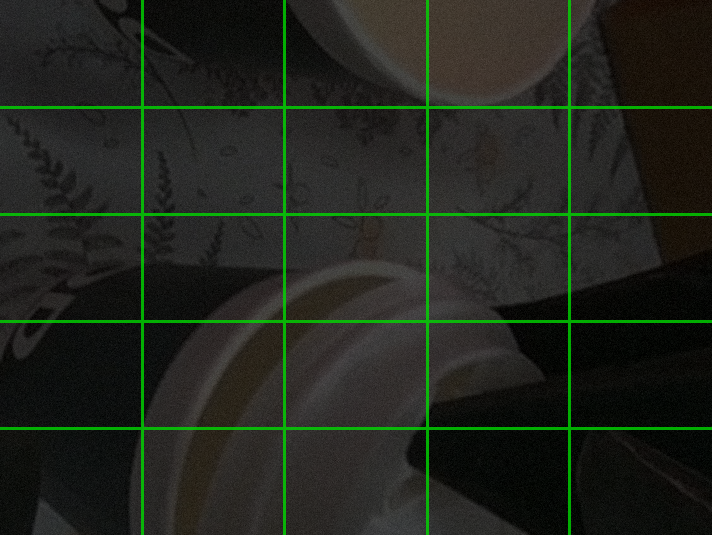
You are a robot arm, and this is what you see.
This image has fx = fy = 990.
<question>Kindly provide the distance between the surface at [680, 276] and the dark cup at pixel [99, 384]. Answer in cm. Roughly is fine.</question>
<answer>12 cm</answer>
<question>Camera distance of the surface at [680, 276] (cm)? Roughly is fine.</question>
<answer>21 cm</answer>
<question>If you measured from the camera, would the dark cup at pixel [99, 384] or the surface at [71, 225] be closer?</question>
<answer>The dark cup at pixel [99, 384]</answer>
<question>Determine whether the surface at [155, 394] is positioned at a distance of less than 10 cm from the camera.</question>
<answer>Nope</answer>
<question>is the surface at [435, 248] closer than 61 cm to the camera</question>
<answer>Yep</answer>
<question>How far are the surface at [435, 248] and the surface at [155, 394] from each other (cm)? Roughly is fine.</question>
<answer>19 cm</answer>
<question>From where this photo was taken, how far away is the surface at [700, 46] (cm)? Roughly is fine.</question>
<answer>38 cm</answer>
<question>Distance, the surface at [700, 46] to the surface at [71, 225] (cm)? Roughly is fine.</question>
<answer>25 cm</answer>
